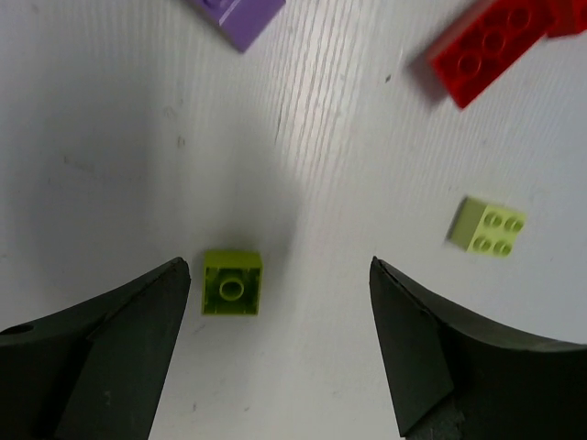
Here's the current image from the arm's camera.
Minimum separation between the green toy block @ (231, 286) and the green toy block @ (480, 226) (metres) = 0.125
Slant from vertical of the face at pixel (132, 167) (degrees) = 90
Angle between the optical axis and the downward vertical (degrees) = 23
